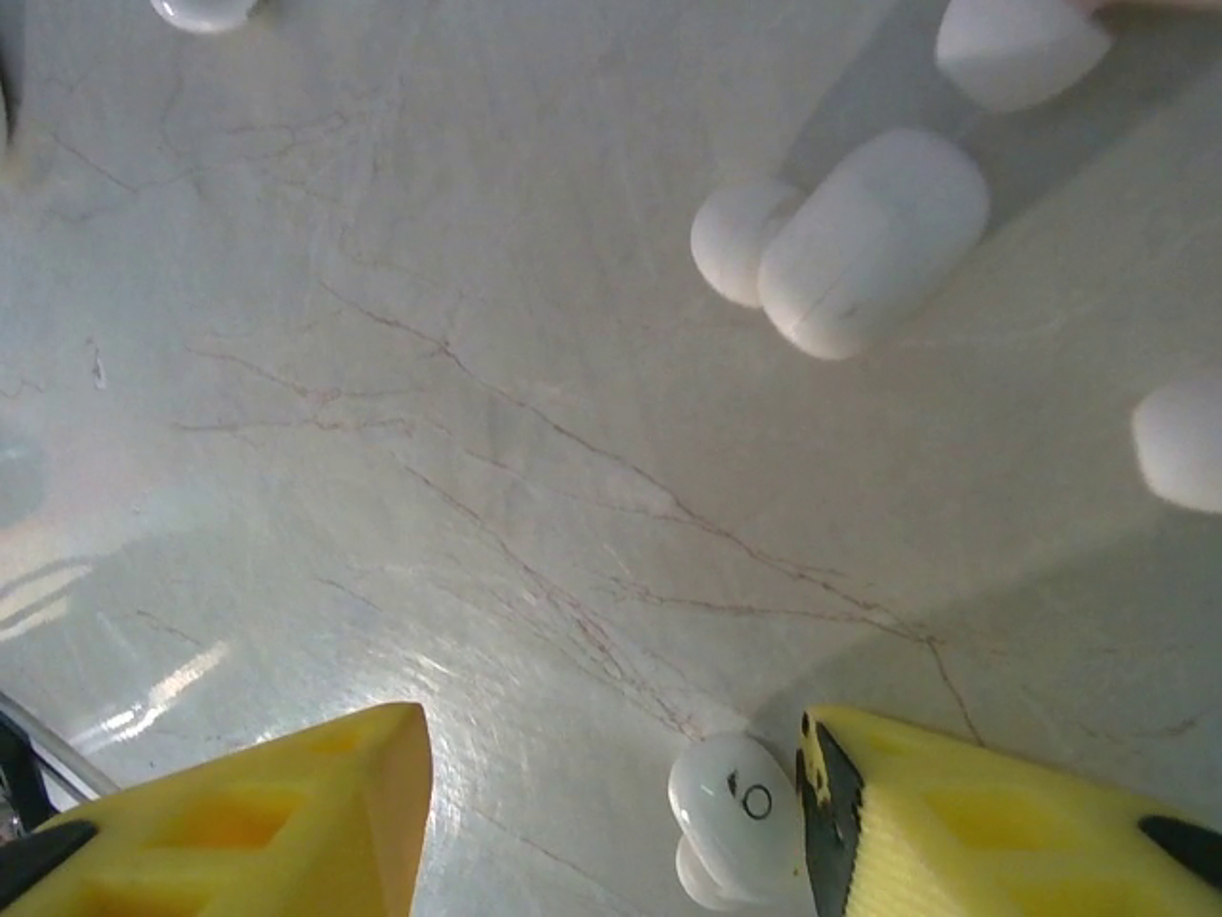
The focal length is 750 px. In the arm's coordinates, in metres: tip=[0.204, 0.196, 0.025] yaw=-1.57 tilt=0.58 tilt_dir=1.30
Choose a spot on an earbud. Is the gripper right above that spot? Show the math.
Earbud: at (736, 810)
Going straight down, the gripper lands at: (680, 674)
Offset right in the image ≈ 0.013 m
Offset up in the image ≈ -0.012 m
Image right, in the arm's axes = (cos(yaw), sin(yaw)) = (cos(-1.57), sin(-1.57)) = (0.001, -1.000)
Image up, in the arm's axes = (-sin(yaw), cos(yaw)) = (1.000, 0.001)
Move = offset right × image right + offset up × image up = 0.013 × (0.001, -1.000) + (-0.012) × (1.000, 0.001) = (-0.012, -0.013) m
Goal = tip + move = (0.204, 0.196) + (-0.012, -0.013) = (0.192, 0.183) m
Length of the move = √((-0.012)² + (-0.013)²) = 0.018 m
Lined up (within 0.02 m)? 0.018 < 0.02, so yes
